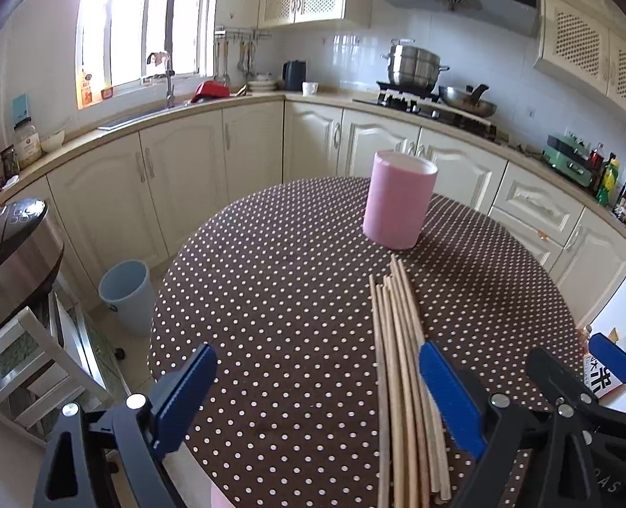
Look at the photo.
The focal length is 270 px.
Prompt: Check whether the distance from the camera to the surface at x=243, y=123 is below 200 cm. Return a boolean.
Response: True

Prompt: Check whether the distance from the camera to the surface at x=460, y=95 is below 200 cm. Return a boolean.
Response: True

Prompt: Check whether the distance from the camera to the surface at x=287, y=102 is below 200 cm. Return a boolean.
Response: True

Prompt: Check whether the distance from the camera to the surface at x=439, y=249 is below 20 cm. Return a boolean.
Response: False

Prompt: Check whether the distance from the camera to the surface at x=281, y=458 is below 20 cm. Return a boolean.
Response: True

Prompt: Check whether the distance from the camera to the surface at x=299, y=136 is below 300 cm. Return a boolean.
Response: True

